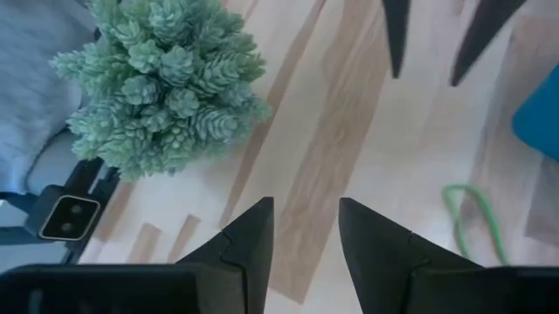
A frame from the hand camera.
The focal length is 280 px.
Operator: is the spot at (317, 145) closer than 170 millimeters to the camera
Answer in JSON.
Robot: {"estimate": false}
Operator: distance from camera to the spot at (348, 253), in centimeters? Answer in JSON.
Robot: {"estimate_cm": 9.6}
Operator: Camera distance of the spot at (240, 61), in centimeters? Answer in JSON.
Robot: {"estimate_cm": 19.3}
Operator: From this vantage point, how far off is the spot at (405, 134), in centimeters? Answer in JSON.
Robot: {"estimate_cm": 24.8}
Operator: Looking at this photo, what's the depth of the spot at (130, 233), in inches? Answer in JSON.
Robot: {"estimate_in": 11.4}
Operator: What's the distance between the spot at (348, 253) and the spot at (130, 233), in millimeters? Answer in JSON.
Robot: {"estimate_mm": 266}
